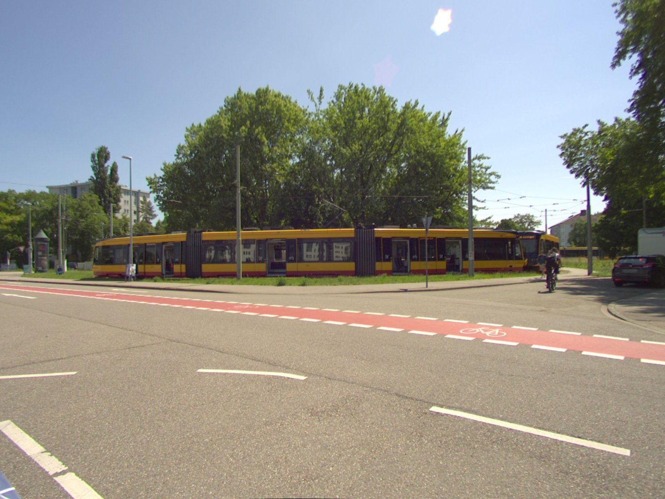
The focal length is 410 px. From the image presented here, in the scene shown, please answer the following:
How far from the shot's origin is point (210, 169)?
38.7 meters

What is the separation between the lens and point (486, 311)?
11237 mm

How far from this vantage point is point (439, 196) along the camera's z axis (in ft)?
144

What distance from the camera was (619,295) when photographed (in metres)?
16.0

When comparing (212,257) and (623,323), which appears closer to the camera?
(623,323)

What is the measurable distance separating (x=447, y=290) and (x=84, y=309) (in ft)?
47.8

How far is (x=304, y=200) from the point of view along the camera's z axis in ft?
133

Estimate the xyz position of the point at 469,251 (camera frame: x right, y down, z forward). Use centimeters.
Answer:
(816, 10, 2561)

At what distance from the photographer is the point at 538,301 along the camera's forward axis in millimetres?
14026

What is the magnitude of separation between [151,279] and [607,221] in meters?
70.1

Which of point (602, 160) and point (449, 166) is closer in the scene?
point (602, 160)

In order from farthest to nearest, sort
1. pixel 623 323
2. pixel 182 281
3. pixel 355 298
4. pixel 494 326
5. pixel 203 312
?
pixel 182 281 > pixel 355 298 > pixel 203 312 > pixel 623 323 > pixel 494 326

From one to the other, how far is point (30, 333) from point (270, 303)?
23.0 ft

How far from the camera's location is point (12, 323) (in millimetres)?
9587

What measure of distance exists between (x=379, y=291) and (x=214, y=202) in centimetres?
2882

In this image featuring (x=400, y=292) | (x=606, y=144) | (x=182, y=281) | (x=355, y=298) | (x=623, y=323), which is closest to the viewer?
(x=623, y=323)

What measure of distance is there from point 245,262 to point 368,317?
21.0 metres

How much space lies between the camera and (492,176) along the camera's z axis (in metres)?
43.8

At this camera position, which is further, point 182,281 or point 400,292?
point 182,281

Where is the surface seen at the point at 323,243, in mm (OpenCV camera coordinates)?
(-647, -360, 26871)

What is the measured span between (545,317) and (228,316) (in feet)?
25.3

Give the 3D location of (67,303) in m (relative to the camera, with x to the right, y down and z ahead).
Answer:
(-9.72, 1.92, 14.56)

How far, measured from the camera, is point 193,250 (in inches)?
1090
